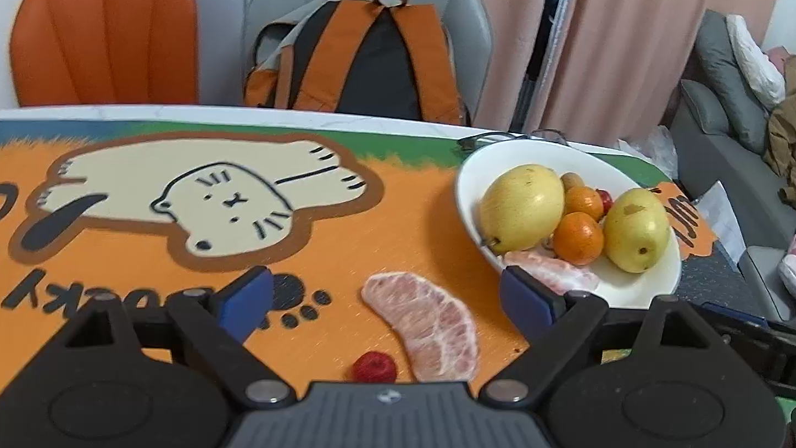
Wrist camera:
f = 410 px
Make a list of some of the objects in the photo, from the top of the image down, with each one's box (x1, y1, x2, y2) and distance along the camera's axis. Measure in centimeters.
- white bowl: [455, 139, 681, 308]; 28.5 cm
- yellow pear: [477, 164, 565, 254]; 27.7 cm
- orange tangerine: [565, 186, 604, 222]; 32.0 cm
- yellow pear: [603, 188, 670, 273]; 27.1 cm
- orange tangerine: [553, 212, 604, 266]; 28.1 cm
- peeled pomelo segment: [502, 250, 600, 295]; 25.1 cm
- peeled pomelo segment: [362, 272, 479, 382]; 23.4 cm

